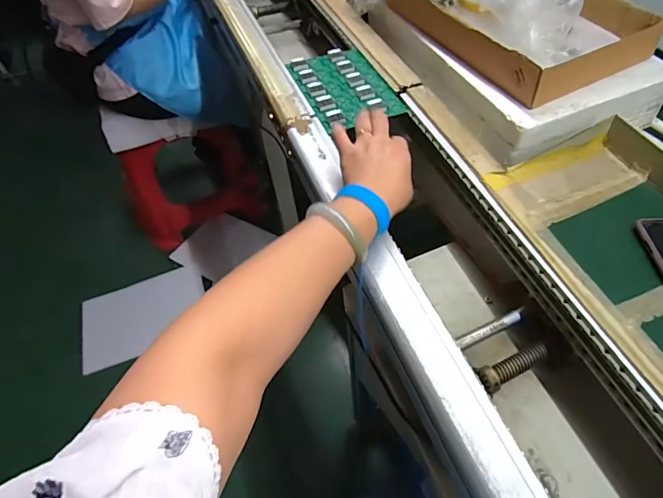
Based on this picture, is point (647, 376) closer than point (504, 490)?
No

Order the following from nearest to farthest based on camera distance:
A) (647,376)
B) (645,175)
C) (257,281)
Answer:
1. (257,281)
2. (647,376)
3. (645,175)

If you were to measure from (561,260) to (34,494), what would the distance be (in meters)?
0.43

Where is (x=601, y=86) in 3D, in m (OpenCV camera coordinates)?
(0.370, -0.223, 0.538)

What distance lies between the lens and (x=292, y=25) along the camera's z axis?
36.59 inches

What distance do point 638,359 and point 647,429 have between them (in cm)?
6.4

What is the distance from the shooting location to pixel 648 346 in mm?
371

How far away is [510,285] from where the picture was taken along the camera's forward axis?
0.53 metres

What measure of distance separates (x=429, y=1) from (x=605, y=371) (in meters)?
0.55

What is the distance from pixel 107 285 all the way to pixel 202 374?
163.1 cm

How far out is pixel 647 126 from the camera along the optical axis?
632mm

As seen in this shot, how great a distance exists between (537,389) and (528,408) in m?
0.02

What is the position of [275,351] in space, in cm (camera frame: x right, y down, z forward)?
(-3.9, 7.4, 33.2)

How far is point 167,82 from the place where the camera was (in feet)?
3.29

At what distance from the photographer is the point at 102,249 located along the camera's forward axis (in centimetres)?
169.5

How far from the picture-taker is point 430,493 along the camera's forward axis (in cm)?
46.6

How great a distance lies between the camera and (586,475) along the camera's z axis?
16.54 inches

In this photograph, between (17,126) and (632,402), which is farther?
(17,126)

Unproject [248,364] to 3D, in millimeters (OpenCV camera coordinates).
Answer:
(-53, 76, 305)

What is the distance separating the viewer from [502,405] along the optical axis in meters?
0.47

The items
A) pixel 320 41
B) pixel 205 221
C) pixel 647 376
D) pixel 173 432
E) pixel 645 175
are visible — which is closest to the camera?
pixel 173 432

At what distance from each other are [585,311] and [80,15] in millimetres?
1001

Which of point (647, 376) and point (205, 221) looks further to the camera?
point (205, 221)
